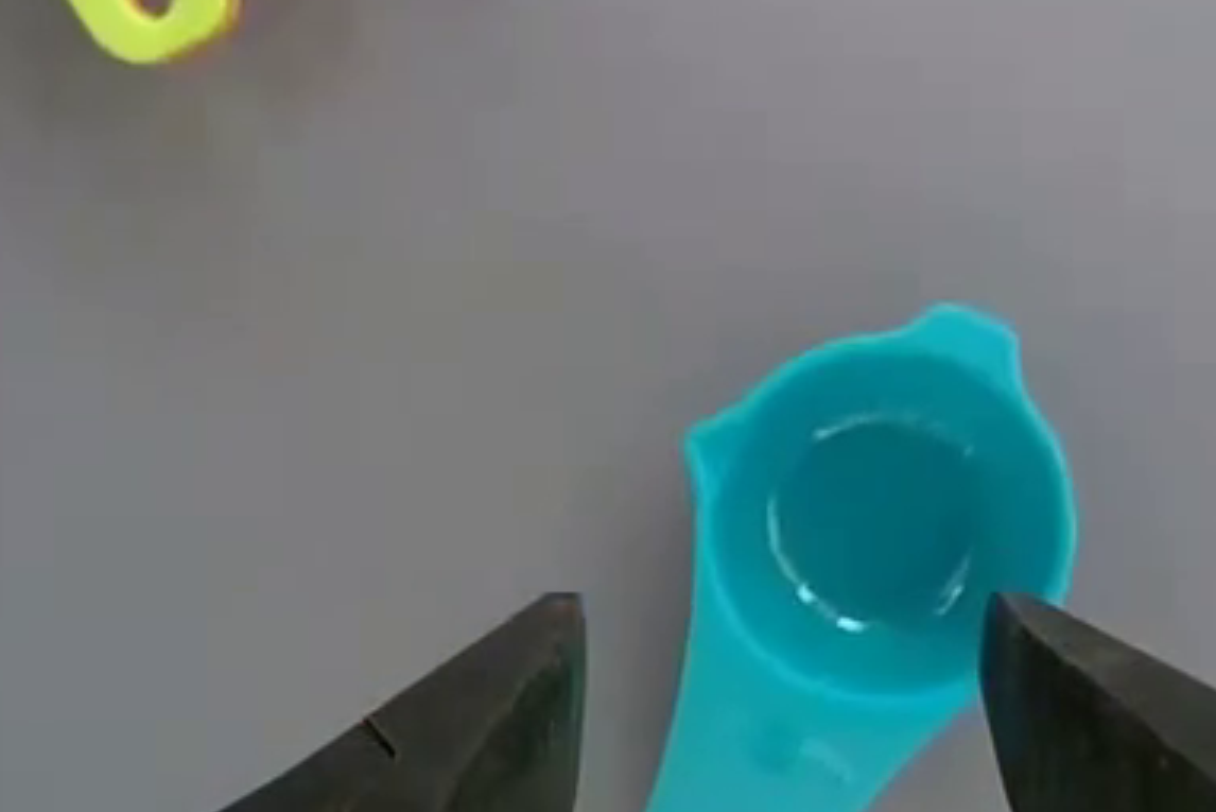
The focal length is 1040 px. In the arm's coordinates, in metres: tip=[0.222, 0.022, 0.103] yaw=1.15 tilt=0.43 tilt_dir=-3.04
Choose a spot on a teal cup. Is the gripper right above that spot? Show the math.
Teal cup: pixel (851, 603)
Going straight down, the gripper lands at: (878, 584)
Error right in the image ≈ -0.005 m
Error up in the image ≈ -0.003 m
Image right, in the arm's axes = (cos(yaw), sin(yaw)) = (cos(1.15), sin(1.15)) = (0.408, 0.913)
Image up, in the arm's axes = (-sin(yaw), cos(yaw)) = (-0.913, 0.408)
Move = error right × image right + error up × image up = -0.005 × (0.408, 0.913) + (-0.003) × (-0.913, 0.408) = (0.001, -0.006) m
New position = tip + move = (0.222, 0.022) + (0.001, -0.006) = (0.223, 0.016) m
Length of the move = √(0.001² + (-0.006)²) = 0.006 m
Lined up (within 0.02 m)? 0.006 < 0.02, so yes
